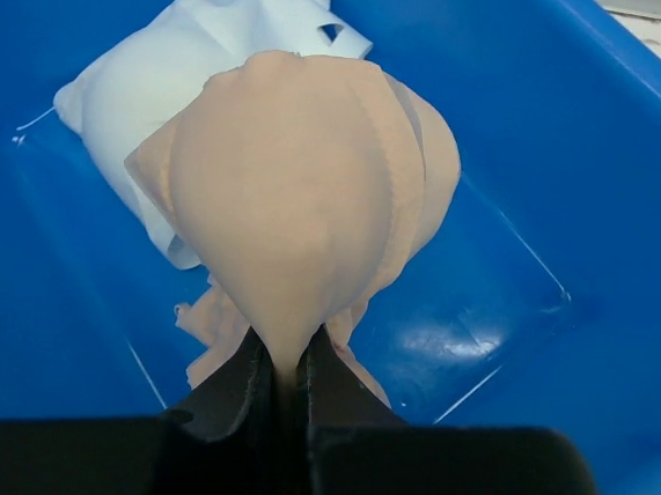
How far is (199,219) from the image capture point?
11.1cm

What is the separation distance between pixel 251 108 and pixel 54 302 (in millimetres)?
212

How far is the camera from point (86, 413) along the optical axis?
22.0 centimetres

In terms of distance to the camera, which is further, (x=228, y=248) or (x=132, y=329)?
(x=132, y=329)

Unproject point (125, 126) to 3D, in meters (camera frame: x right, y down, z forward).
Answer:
(-0.118, -0.069, 0.256)

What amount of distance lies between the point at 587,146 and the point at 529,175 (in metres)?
0.04

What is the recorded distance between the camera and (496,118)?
24.4 cm

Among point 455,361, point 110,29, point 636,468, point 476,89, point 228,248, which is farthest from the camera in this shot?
point 110,29

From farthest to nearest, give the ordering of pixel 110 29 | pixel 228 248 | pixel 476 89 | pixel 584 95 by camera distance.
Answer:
pixel 110 29
pixel 476 89
pixel 584 95
pixel 228 248

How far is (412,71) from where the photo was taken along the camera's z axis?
0.28 metres

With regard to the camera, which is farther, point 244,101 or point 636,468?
point 636,468

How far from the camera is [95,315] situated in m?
0.28

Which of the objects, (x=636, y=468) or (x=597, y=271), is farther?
(x=597, y=271)

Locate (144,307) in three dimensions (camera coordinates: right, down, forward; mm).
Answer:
(-118, 38, 284)

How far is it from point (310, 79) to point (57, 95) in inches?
10.66

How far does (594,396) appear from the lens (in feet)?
0.64

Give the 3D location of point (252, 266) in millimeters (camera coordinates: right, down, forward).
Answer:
(-19, 5, 108)

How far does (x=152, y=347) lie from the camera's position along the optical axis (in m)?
0.28

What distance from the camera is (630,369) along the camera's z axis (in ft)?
0.65

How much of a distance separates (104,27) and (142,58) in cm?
5.9

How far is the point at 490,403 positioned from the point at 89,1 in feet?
1.12

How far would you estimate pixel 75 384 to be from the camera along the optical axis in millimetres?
229
